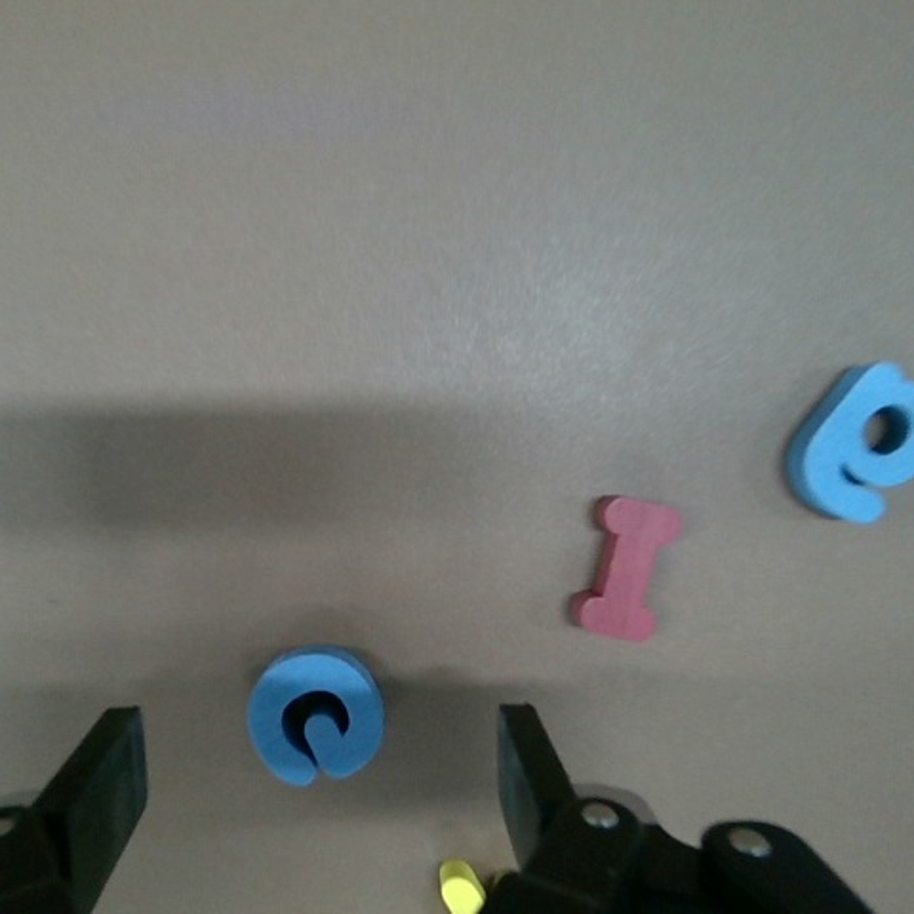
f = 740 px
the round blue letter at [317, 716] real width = 1.3 inches
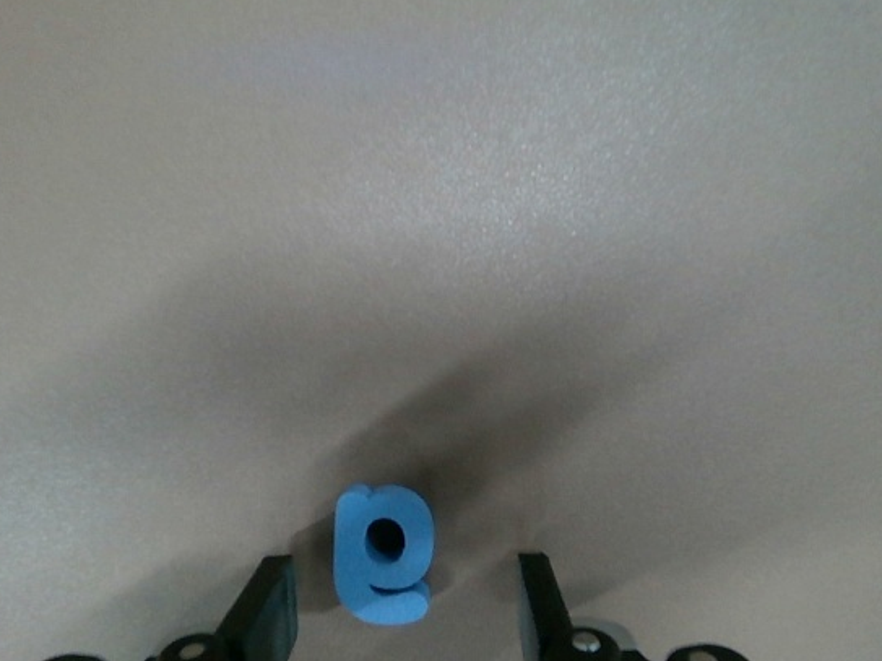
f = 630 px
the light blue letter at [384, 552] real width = 0.9 inches
